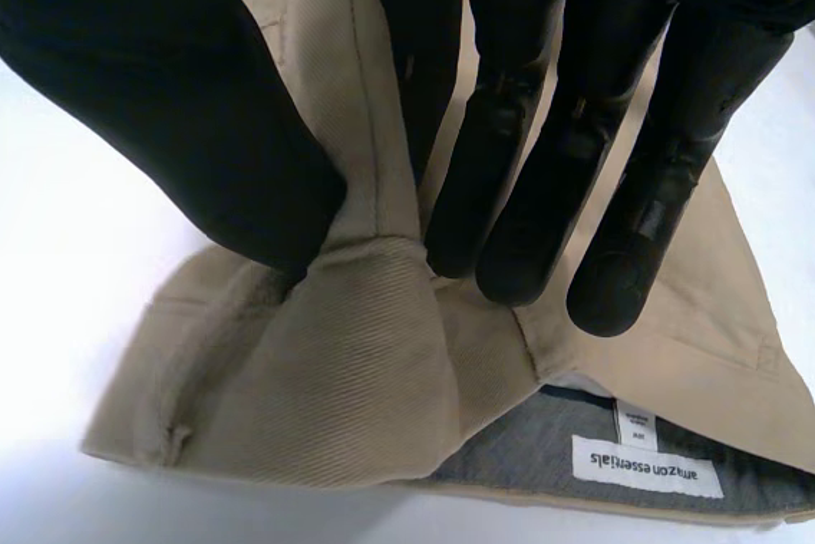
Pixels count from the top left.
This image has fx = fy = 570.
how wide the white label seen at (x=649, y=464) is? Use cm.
1.6 centimetres.
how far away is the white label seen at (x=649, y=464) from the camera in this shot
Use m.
0.227 metres.
